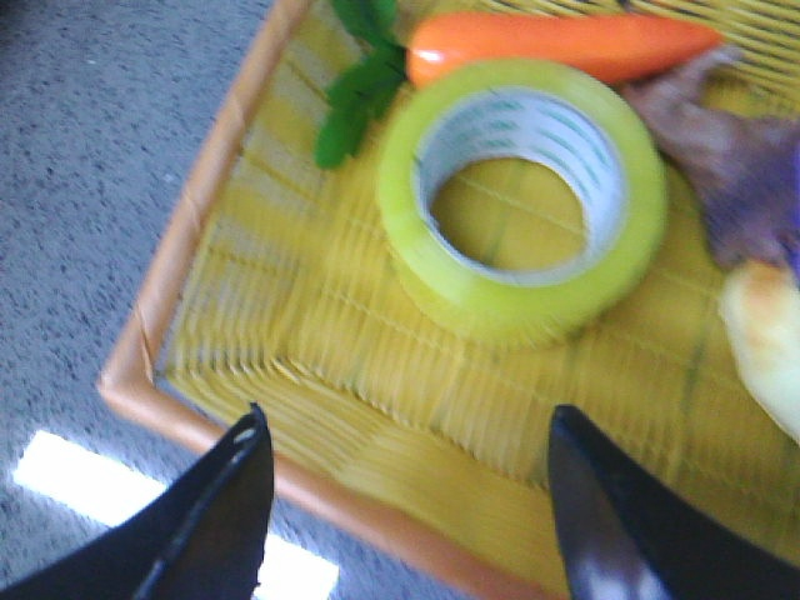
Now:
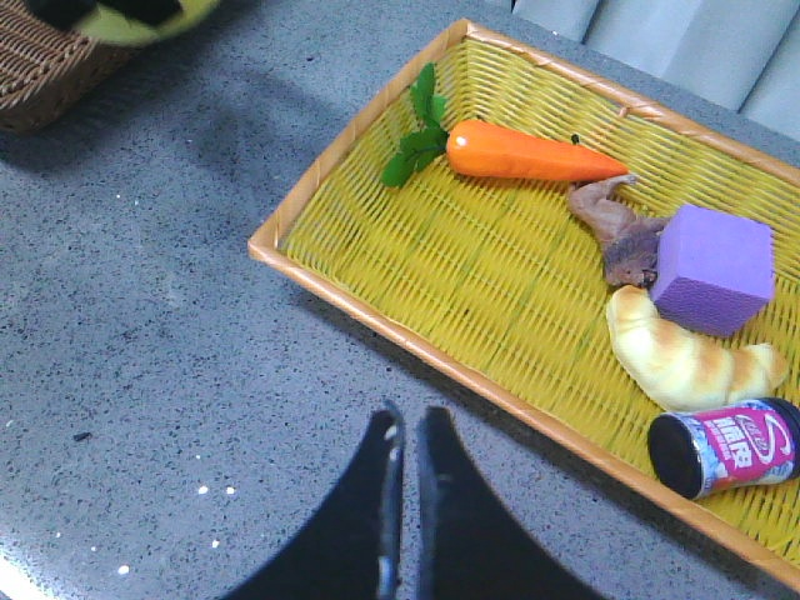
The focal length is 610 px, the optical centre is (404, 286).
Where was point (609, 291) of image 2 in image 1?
[723, 272]
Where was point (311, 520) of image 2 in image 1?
on the gripper
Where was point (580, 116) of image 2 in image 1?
out of view
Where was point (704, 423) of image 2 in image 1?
out of view
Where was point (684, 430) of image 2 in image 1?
out of view
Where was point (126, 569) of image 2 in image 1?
out of view
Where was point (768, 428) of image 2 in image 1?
out of view
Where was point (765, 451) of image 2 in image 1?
out of view
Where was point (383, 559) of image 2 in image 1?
on the gripper
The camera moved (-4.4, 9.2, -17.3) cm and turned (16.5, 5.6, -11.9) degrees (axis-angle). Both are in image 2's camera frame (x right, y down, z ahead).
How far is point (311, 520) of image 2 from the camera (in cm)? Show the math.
Same point in image 1: it moves with the camera, so can't triangulate
Depth ≈ 7.8 cm
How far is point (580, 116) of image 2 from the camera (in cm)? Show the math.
Same point in image 1: out of view, so can't triangulate
Depth ≈ 48.5 cm
